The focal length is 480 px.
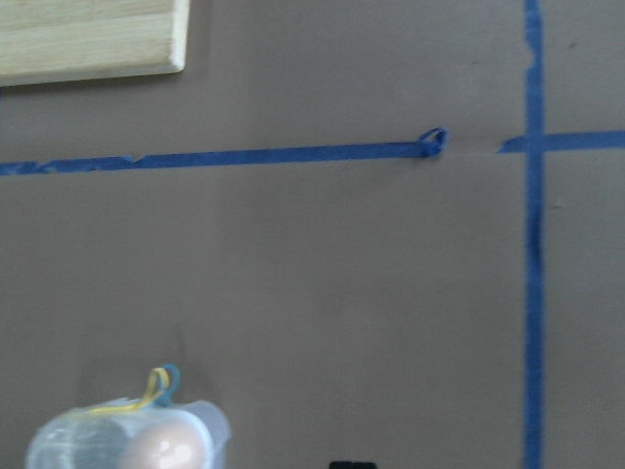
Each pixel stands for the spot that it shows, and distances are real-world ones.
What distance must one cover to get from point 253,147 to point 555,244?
0.20 meters

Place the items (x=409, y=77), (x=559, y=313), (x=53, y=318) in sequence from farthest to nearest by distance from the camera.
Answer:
(x=53, y=318) > (x=409, y=77) > (x=559, y=313)

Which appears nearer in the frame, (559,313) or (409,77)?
(559,313)

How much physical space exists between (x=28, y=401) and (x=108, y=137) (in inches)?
7.77

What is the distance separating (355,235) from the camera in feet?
0.98

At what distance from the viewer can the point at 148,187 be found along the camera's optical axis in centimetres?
33.6

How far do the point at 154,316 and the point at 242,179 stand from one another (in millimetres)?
111

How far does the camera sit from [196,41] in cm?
33.8

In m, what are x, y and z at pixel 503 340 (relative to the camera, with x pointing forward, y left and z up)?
(0.275, -0.110, -0.061)

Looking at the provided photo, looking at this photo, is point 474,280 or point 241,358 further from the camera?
point 241,358

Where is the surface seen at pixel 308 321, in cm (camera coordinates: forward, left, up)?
(30.1, 0.3, -5.5)

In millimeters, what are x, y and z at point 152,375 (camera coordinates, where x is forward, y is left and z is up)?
(319, 107, -94)

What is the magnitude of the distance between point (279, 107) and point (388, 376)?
0.610ft

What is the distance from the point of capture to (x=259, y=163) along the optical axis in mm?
319

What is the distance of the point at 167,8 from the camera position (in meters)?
0.33

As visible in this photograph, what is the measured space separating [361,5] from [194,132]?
140 millimetres

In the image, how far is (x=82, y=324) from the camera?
1.105 ft

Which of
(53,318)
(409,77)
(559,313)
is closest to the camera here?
(559,313)

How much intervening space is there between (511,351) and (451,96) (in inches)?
6.14

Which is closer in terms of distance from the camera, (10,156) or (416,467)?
(416,467)

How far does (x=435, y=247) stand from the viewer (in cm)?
28.8

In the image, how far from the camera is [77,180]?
0.35 meters

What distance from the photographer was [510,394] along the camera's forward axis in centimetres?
27.1
